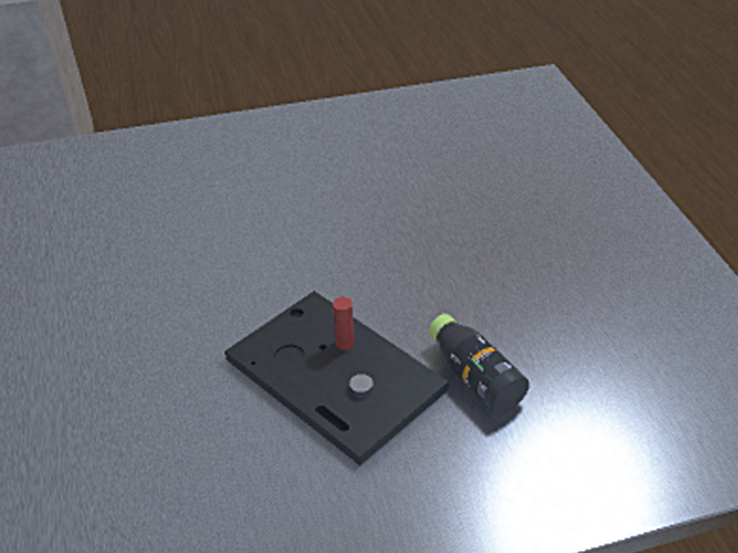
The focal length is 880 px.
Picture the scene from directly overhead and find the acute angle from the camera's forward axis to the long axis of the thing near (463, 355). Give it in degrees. 31
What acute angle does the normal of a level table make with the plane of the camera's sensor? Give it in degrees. 42
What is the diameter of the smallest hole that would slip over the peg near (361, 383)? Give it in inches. 1
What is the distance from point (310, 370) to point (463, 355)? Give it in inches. 6
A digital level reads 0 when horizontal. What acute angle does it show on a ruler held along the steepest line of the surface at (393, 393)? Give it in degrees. 0
